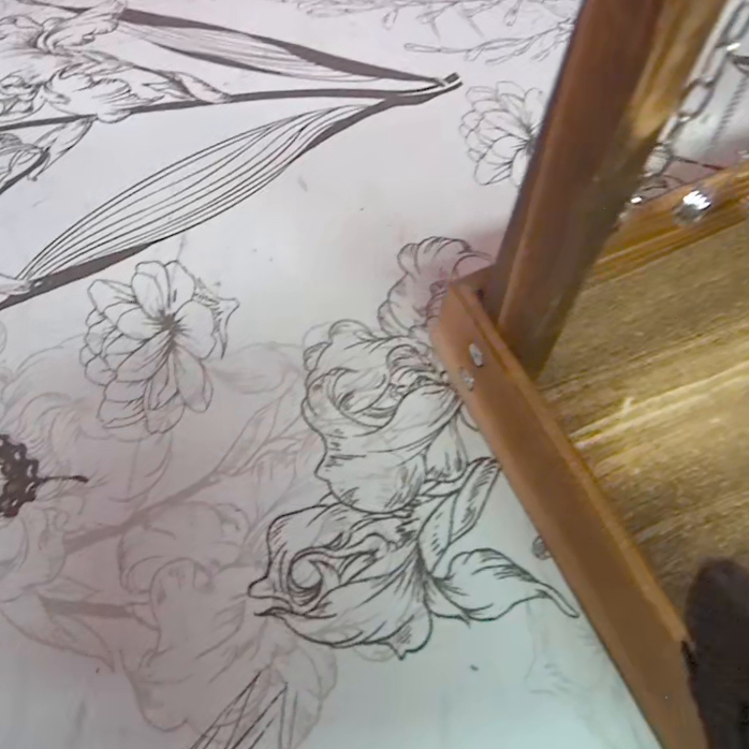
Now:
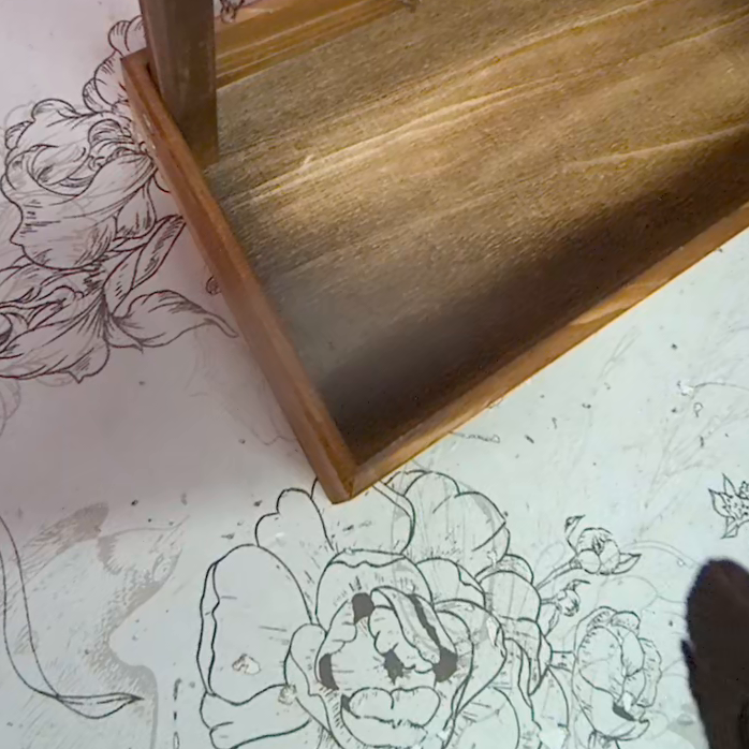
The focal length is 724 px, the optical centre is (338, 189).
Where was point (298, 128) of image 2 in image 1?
[611, 366]
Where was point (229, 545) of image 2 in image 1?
out of view
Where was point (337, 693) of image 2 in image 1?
out of view
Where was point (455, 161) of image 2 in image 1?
out of view
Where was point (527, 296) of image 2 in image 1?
out of view
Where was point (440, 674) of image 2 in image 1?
out of view
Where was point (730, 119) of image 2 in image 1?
out of view
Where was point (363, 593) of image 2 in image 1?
out of view
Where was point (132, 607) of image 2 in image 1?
out of view
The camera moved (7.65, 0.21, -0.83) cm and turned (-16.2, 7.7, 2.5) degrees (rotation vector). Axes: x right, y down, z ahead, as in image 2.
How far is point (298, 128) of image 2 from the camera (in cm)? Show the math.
Match in image 1: (611, 366)
Lens distortion: small, but non-square pixels can throw off triangulation
Depth by eye ≈ 27.8 cm
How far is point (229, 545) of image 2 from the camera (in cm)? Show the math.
Match in image 1: out of view, so can't triangulate
Depth by eye ≈ 22.1 cm
